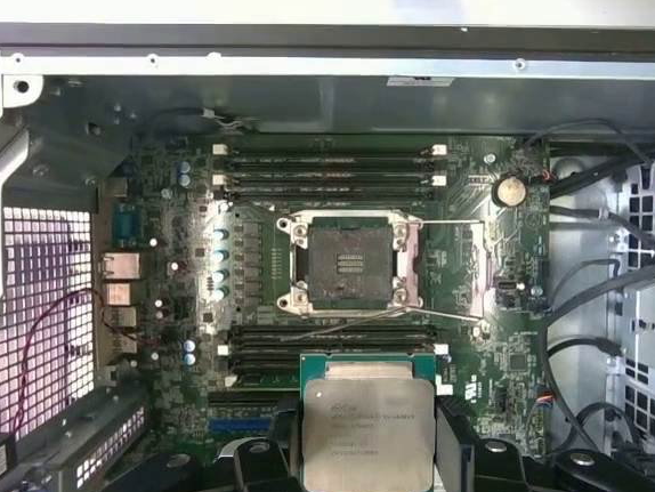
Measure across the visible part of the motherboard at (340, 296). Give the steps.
Physical span: about 30.3 cm
Endpoints: (106, 296), (544, 296)
Apparent span = 544 - 106 = 438 px
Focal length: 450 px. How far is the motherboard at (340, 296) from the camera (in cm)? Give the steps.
Depth = focal length * physical span / apparent span = 450 * 30.3 / 438 = 31.1 cm
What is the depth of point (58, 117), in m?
0.200
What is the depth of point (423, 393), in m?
0.149
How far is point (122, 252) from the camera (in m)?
0.291
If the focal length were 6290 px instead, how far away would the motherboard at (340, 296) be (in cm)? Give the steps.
Depth = focal length * physical span / apparent span = 6290 * 30.3 / 438 = 435.1 cm
